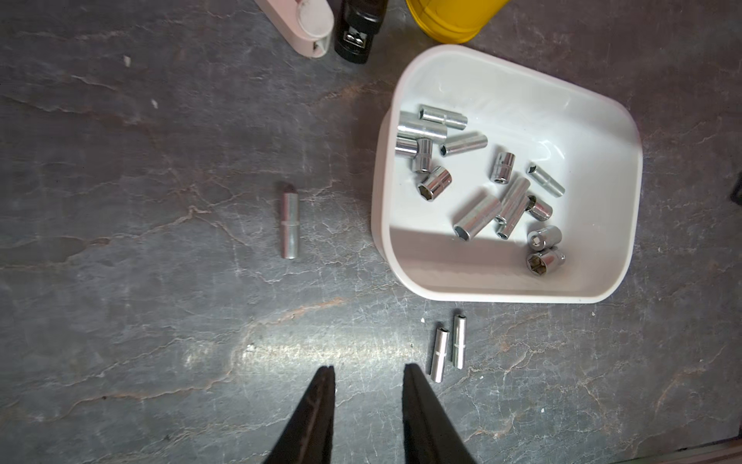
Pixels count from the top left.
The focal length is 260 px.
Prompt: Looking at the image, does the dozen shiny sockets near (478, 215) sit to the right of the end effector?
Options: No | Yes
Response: Yes

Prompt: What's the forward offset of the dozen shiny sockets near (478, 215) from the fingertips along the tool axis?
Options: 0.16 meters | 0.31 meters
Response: 0.16 meters

